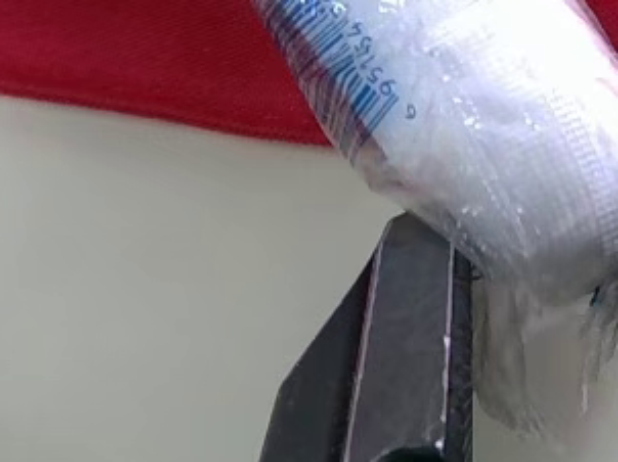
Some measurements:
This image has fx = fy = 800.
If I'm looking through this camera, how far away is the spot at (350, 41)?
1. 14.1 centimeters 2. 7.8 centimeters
2.
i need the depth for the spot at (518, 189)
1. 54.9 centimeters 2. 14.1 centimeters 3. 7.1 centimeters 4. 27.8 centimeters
3.
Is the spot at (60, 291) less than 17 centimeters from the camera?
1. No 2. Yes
2.
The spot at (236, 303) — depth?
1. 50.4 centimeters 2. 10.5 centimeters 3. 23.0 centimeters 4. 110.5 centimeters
2.
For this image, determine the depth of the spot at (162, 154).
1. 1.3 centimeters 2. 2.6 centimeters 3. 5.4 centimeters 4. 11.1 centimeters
4.
